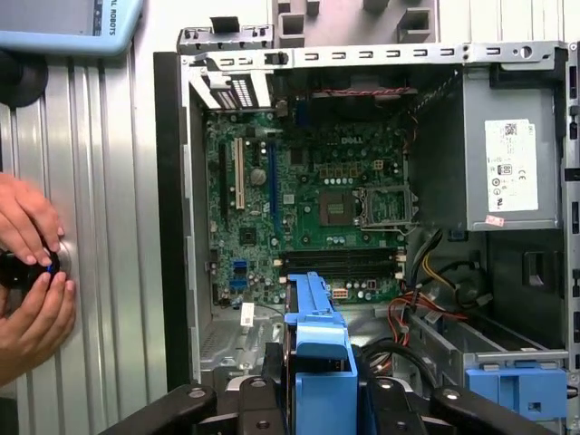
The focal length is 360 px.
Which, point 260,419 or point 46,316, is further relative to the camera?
point 46,316

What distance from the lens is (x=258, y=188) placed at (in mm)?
445

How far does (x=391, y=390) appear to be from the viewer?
10.5 cm

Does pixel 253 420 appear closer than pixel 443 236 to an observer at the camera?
Yes

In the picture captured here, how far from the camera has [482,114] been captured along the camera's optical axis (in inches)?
11.94

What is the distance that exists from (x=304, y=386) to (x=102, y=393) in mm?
466

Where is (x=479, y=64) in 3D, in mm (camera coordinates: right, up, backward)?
(157, 131, -294)

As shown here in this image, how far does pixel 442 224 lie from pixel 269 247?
7.94 inches

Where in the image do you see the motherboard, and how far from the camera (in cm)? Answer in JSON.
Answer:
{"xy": [308, 200], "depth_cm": 44.5}

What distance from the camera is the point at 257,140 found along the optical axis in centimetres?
44.3

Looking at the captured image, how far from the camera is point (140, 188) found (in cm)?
46.5

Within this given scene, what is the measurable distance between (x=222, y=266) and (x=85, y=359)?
228mm

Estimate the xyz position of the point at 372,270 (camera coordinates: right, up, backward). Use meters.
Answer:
(0.102, -0.059, -0.443)

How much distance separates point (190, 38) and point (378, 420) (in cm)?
34.4

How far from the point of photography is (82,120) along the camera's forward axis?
0.461 metres

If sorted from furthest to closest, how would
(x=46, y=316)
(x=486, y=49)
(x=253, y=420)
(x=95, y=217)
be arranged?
(x=95, y=217), (x=46, y=316), (x=486, y=49), (x=253, y=420)

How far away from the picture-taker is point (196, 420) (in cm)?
9.7

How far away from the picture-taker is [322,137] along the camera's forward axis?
0.443 m
